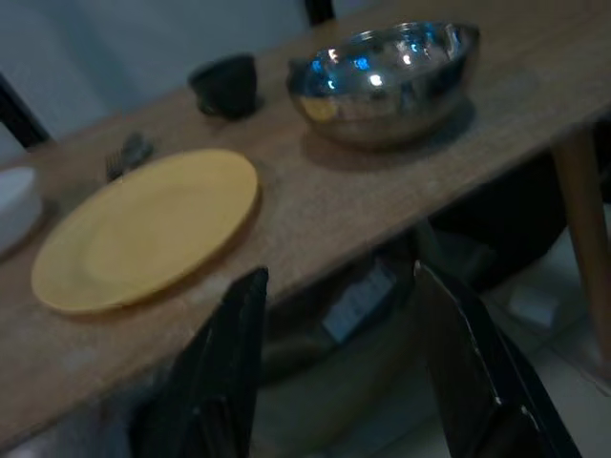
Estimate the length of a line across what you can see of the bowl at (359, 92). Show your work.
Real span ≈ 15.2 cm
Edge pixels: (296, 107), (473, 67)
Apparent span = sqrt((473 - 296)^2 + (107 - 67)^2) = 181 px
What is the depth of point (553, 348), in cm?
84.2
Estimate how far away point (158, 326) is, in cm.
26.1
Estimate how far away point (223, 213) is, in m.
0.341
